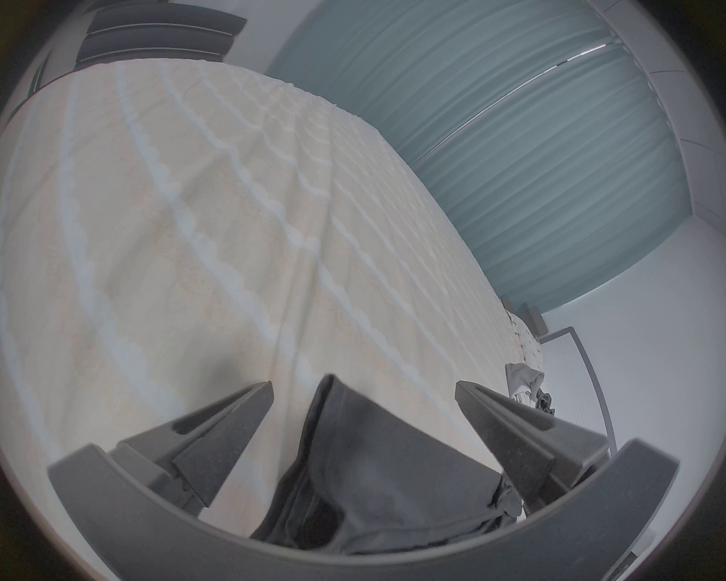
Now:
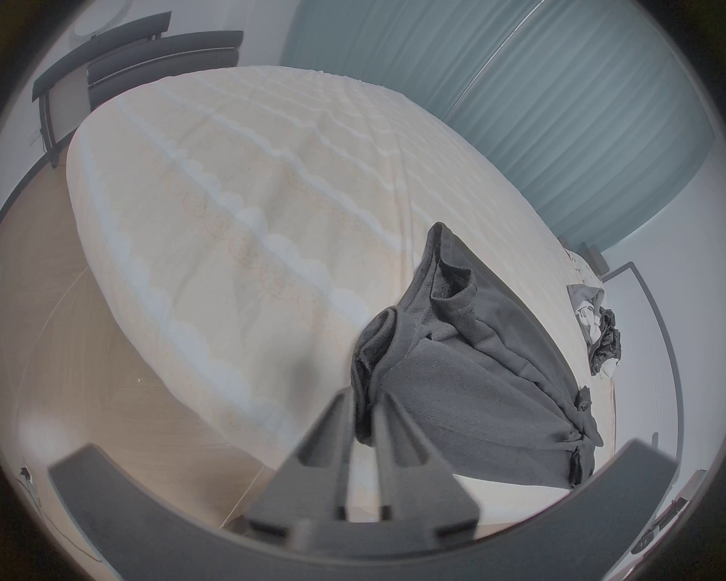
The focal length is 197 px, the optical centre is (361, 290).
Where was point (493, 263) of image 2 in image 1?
[422, 414]
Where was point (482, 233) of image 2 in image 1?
[418, 364]
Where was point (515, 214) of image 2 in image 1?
[465, 294]
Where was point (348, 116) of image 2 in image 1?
[271, 158]
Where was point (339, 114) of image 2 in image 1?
[258, 154]
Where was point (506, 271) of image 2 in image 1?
[438, 413]
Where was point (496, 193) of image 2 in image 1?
[449, 269]
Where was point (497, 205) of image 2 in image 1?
[447, 292]
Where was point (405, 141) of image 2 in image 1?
[348, 205]
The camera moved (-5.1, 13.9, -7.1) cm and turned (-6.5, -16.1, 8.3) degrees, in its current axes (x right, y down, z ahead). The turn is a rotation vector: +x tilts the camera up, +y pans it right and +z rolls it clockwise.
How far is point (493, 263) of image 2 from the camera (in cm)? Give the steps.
Same point in image 1: (422, 414)
Lens distortion: too large to triangulate
Estimated depth ≈ 24.5 cm
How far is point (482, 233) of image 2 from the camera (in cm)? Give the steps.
Same point in image 1: (418, 364)
Lens distortion: too large to triangulate
Estimated depth ≈ 27.2 cm
